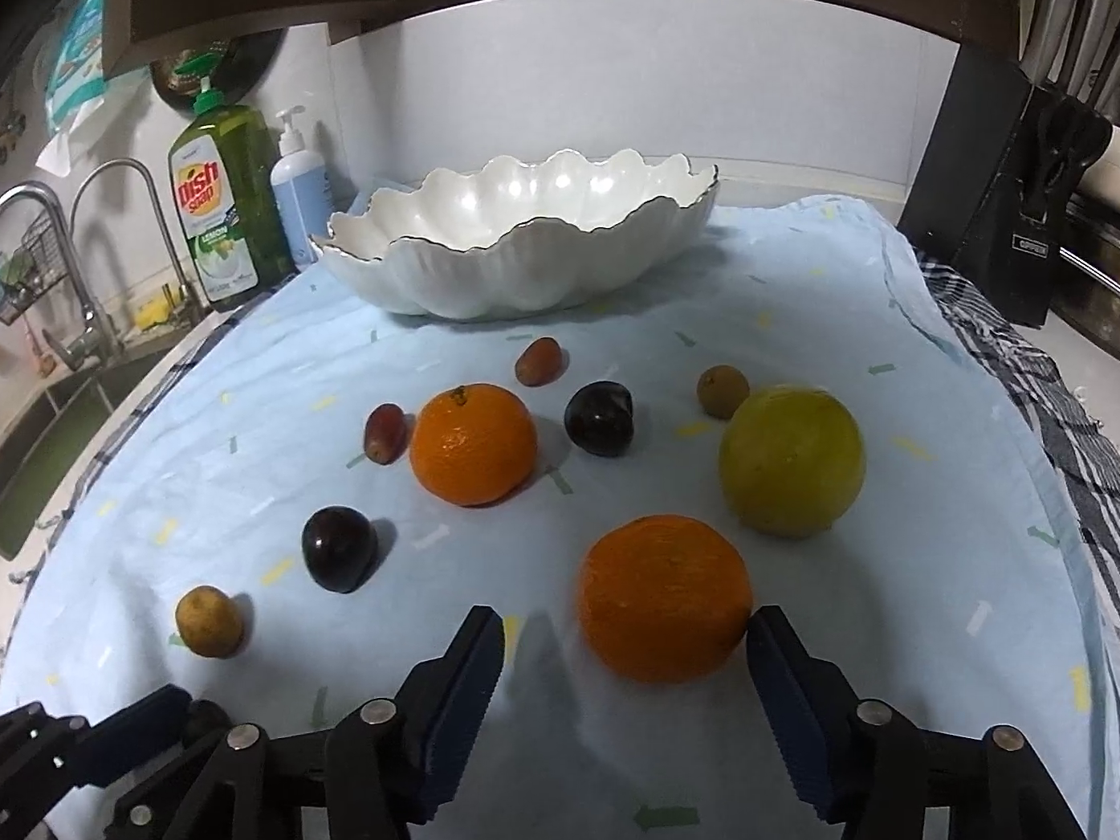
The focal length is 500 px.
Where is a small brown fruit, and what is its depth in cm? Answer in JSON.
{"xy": [722, 386], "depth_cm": 19.7}
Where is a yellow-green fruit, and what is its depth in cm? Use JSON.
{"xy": [789, 462], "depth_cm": 13.6}
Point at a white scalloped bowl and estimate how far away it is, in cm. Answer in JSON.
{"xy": [504, 241], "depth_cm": 19.9}
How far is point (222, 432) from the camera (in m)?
0.216
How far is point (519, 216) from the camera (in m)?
0.393
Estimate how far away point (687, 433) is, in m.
0.197
